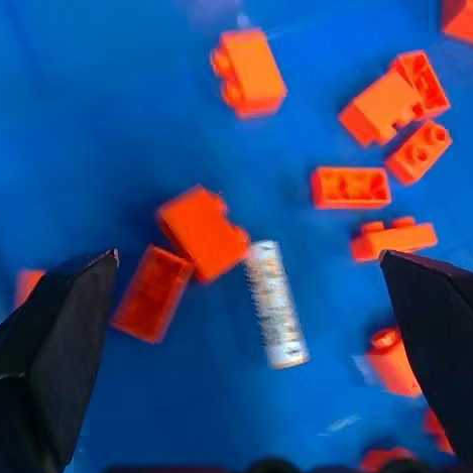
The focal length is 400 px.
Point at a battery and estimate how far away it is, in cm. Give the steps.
Position in the image: (284, 343)
Endpoints: (258, 242), (290, 366)
Apparent span = sqrt((290 - 258)^2 + (366 - 242)^2) = 128 px
Actual span: about 4.5 cm
Distance from the camera = focal length * actual span / apparent span = 400 * 4.5 / 128 = 14.1 cm
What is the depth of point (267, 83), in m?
0.16
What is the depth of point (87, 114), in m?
0.15
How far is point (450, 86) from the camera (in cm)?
19.7
